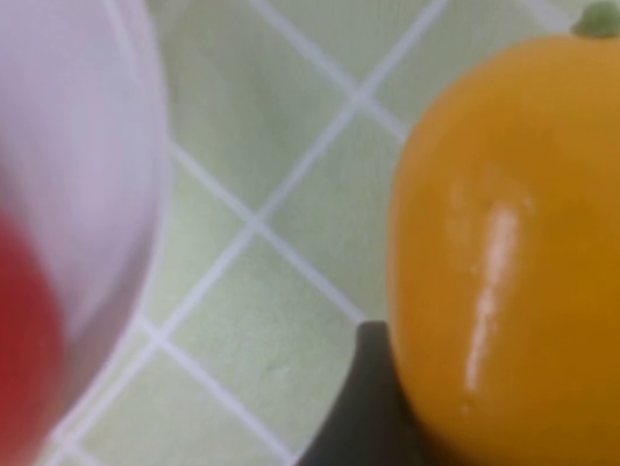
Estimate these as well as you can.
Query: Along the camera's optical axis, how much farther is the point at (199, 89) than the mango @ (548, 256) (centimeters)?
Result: Just about 11.5 centimeters.
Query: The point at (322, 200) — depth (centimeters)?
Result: The camera is 19.5 centimeters from the point at (322, 200).
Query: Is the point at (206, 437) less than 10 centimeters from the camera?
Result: no
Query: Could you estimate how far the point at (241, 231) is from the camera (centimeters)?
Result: Depth: 19.4 centimeters.
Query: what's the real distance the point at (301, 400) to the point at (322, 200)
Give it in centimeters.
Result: Somewhere around 5.6 centimeters.
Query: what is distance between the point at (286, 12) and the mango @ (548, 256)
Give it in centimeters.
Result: 13.3 centimeters
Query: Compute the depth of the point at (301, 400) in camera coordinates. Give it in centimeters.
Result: Depth: 19.5 centimeters.
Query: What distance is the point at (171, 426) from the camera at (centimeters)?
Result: The depth is 20.3 centimeters.
